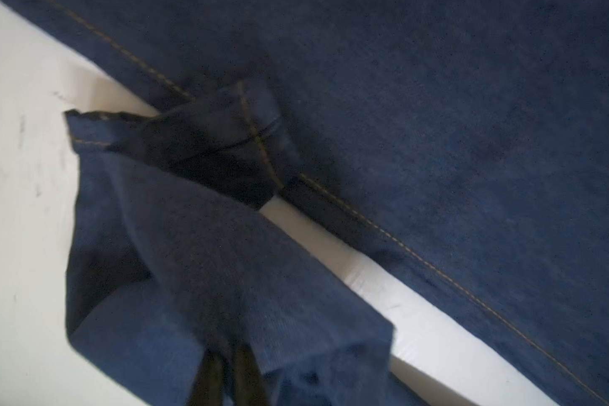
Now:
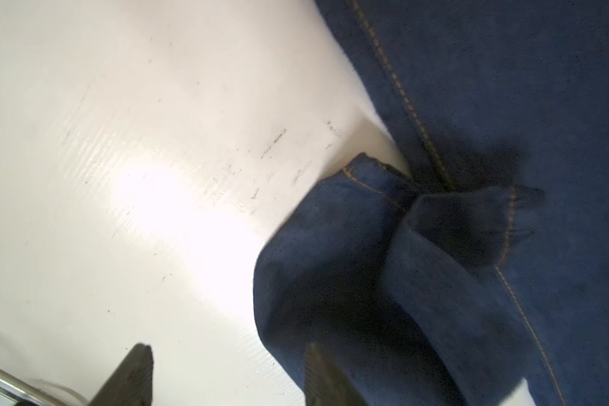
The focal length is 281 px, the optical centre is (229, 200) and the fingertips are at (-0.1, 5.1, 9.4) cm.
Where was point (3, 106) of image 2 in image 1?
out of view
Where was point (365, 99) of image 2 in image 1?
[67, 48]
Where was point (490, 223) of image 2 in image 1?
[230, 132]
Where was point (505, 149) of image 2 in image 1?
[244, 43]
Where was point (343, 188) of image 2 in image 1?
[100, 155]
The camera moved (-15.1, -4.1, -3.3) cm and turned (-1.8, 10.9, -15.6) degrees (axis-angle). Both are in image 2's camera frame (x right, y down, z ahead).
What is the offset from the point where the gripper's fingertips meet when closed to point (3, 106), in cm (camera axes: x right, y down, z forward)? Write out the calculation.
In image 1: out of view, so can't triangulate
Estimated depth ≈ 15.6 cm
Right of the camera ≈ -12.6 cm
Down from the camera ≈ -4.9 cm
Offset = (right, down, depth) - fingertips = (-12.6, -4.9, 15.6) - (-0.1, 5.1, 9.4) = (-12.5, -10.0, 6.2) cm
Between the fingers? no
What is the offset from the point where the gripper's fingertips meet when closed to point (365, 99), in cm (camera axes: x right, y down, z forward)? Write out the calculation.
In image 1: (67, 48)
Lens distortion: small
Without the rotation = (67, 48) rotated by (1.8, -10.9, 15.6) degrees = (41, -36)
Disparity in x = 41 - 365 = -324 px
Pixels from centre = 41 - 229 = -188 px
Depth = (focal length × move right - pixels from centre × move ahead) / disparity = (281 × (-15.1) - (-188) × (-3.3)) / (-324) = (-4243.1 - 620.4) / (-324) = -4863.5 / (-324) = 15.0 cm
Right of the camera ≈ 7.3 cm
Down from the camera ≈ -5.0 cm
Offset = (right, down, depth) - fingertips = (7.3, -5.0, 15.0) - (-0.1, 5.1, 9.4) = (7.4, -10.1, 5.6) cm
Between the fingers? no
